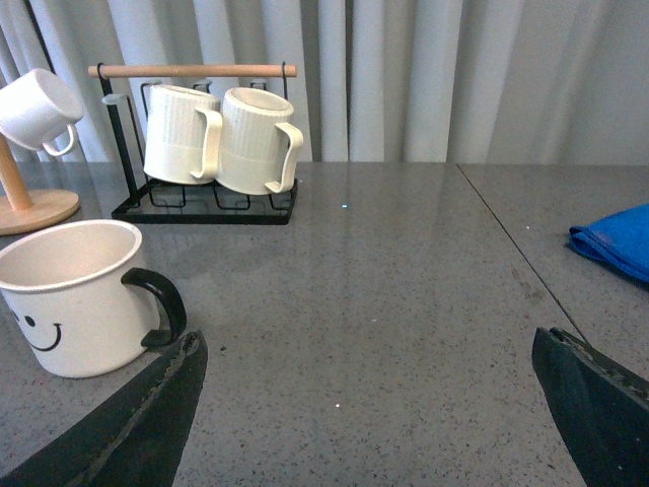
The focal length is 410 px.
Q: What is the distance between the camera and the surface at [360, 341]?
A: ~32.7 cm
Q: Along the viewing direction, how far away is the surface at [470, 398]?
A: ~27.6 cm
Q: How far away from the viewer does the surface at [321, 359] sit?
A: ~30.9 cm
Q: I need the actual distance from the surface at [470, 398] to the surface at [235, 32], not the on-screen one.
A: ~63.4 cm
